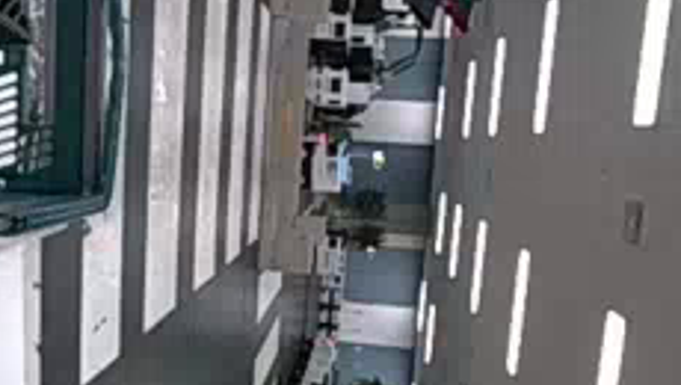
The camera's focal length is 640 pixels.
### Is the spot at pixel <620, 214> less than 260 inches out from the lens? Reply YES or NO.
YES.

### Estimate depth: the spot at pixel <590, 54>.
514.5 centimetres from the camera.

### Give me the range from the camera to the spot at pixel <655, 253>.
Roughly 373.6 centimetres.

